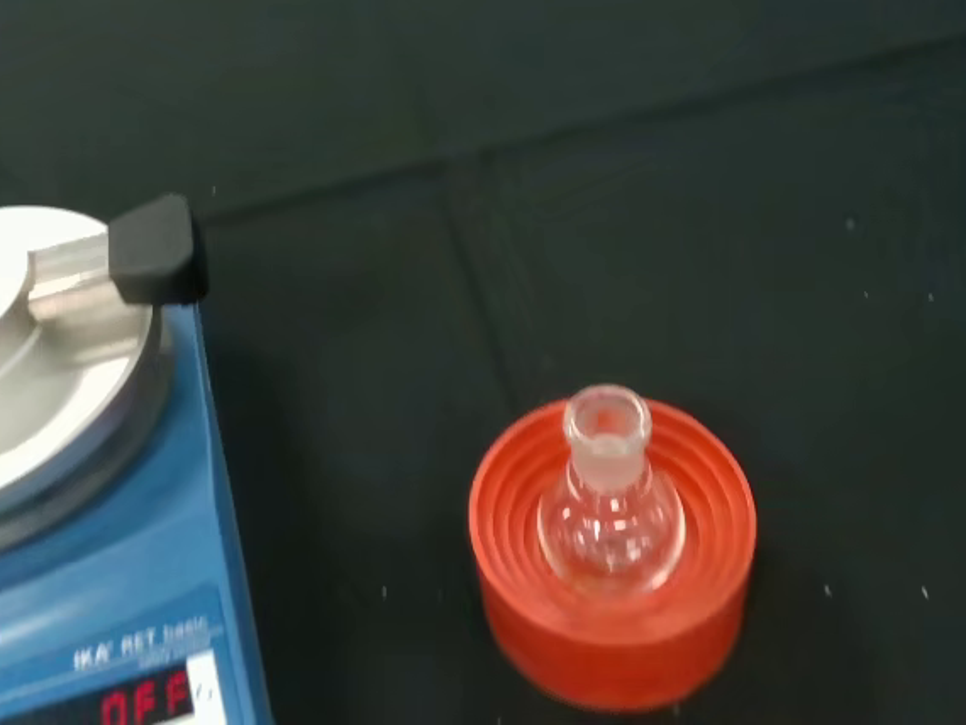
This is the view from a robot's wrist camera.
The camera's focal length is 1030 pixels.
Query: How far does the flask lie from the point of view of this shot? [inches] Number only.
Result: 13
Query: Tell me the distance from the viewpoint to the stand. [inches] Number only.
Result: 13
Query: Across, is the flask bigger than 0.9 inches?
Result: Yes.
